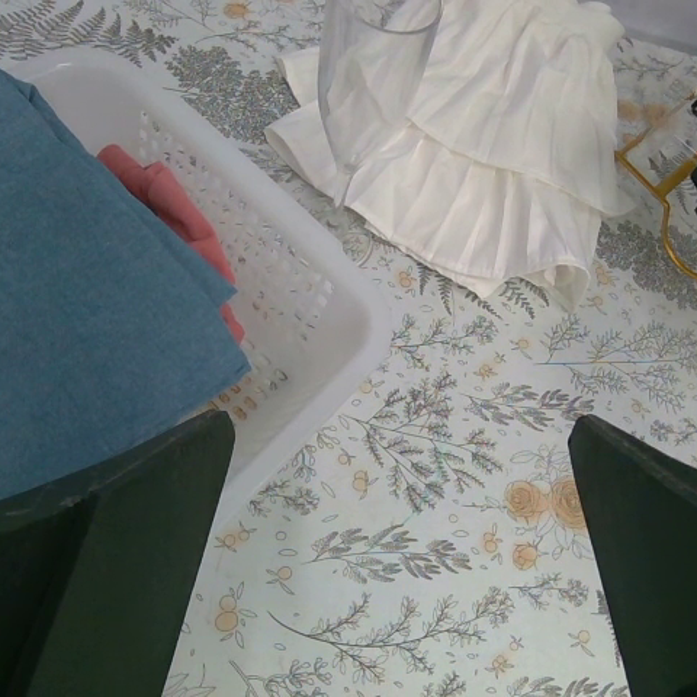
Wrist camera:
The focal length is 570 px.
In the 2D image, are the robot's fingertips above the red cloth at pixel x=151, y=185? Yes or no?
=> no
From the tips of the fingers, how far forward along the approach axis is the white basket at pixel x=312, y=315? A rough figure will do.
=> 16 cm
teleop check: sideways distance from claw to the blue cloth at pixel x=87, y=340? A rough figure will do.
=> left: 16 cm
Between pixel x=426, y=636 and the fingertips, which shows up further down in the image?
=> pixel x=426, y=636
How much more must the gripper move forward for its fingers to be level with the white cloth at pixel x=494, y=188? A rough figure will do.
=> 31 cm
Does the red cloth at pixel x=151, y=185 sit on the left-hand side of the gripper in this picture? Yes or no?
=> yes
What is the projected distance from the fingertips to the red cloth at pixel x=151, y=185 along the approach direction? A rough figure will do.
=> 22 cm
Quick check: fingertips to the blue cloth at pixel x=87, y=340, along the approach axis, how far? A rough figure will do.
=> 11 cm
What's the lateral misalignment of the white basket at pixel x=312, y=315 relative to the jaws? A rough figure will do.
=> left: 5 cm
